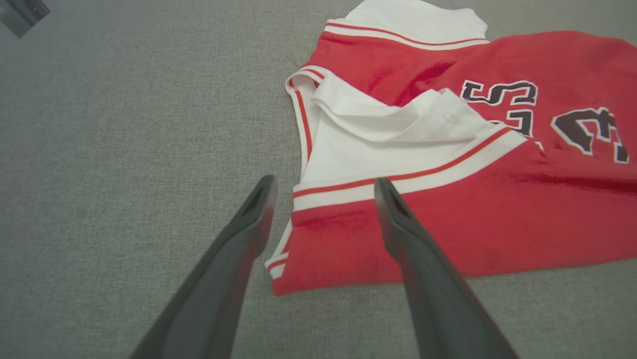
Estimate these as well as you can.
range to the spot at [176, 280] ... 140 millimeters.
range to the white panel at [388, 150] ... 170 millimeters.
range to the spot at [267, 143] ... 179 millimeters.
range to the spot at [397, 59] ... 209 millimeters.
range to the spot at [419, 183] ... 159 millimeters.
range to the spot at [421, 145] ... 170 millimeters.
